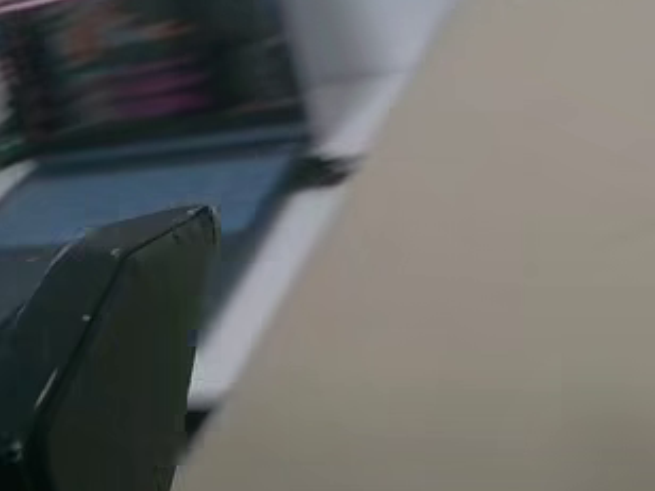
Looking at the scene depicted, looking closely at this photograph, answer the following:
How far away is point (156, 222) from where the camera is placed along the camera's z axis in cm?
9.4

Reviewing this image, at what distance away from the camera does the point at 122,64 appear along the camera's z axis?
0.818 metres

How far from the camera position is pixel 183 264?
0.094 meters

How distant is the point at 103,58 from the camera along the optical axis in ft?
2.702

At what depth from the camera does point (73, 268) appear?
78 millimetres

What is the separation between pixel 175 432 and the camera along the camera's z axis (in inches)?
3.50

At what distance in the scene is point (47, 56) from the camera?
84.6cm

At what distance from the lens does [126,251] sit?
8.1 cm

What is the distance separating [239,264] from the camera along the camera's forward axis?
65.4cm
